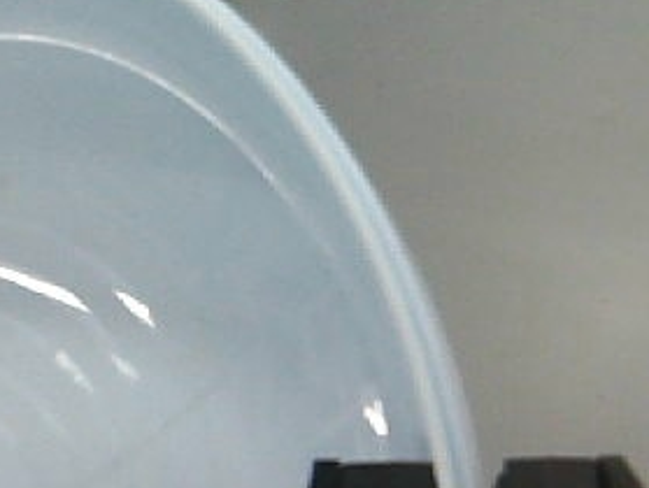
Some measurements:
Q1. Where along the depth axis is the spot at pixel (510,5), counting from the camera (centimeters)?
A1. Around 210.2 cm.

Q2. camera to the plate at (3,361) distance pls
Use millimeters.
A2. Around 173 mm.

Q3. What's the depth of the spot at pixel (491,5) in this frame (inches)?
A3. Around 82.9 in.

